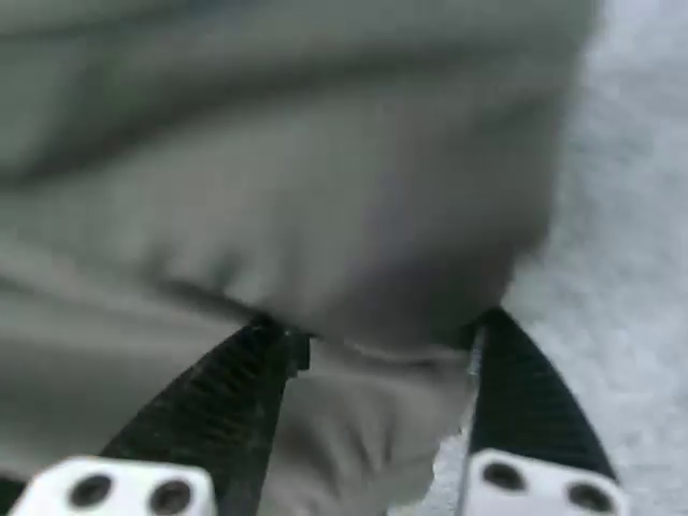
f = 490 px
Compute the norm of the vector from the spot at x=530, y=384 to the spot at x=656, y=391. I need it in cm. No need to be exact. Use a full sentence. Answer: Between the spot at x=530, y=384 and the spot at x=656, y=391, the distance is 7 centimeters.
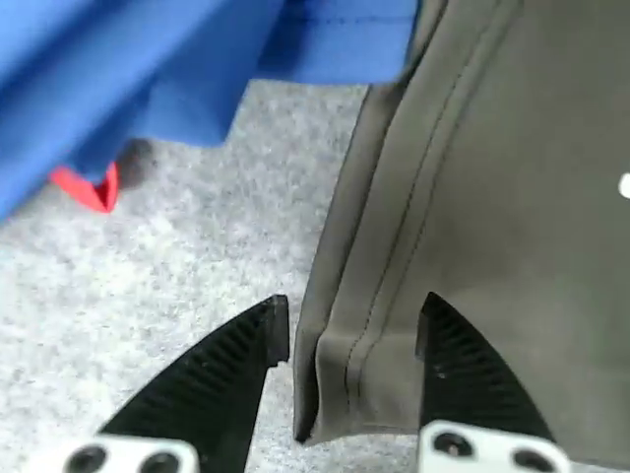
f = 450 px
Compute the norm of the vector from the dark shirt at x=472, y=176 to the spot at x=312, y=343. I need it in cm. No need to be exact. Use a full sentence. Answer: Between the dark shirt at x=472, y=176 and the spot at x=312, y=343, the distance is 7 centimeters.
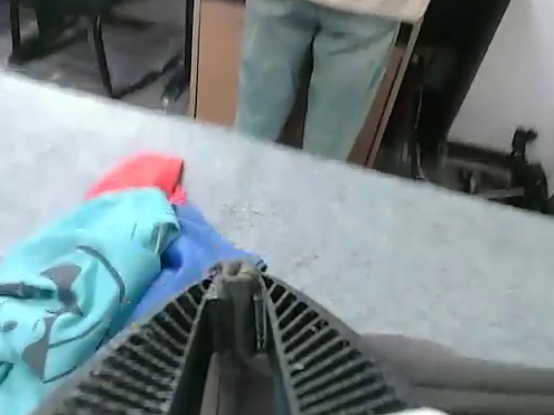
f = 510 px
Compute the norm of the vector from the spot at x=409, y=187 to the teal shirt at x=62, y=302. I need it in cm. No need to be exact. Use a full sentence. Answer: Between the spot at x=409, y=187 and the teal shirt at x=62, y=302, the distance is 40 centimeters.
